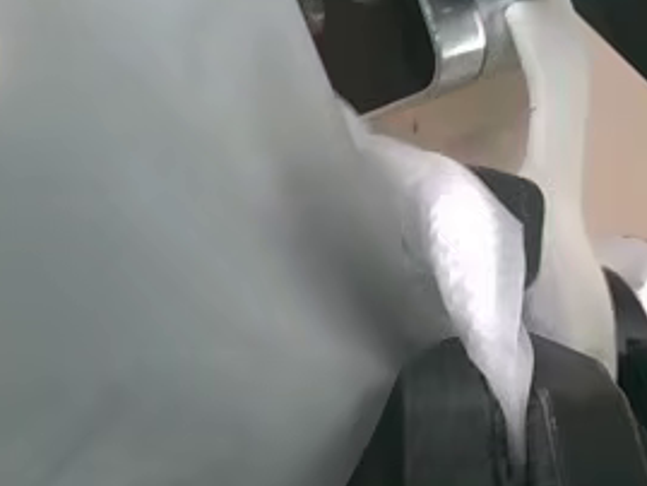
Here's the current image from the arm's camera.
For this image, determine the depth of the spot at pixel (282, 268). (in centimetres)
The depth is 9 cm.
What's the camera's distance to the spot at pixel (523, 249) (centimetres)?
9 cm.
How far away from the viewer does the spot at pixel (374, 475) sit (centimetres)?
I'd say 7 cm.
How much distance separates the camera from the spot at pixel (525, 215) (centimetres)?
Estimated at 9 cm.
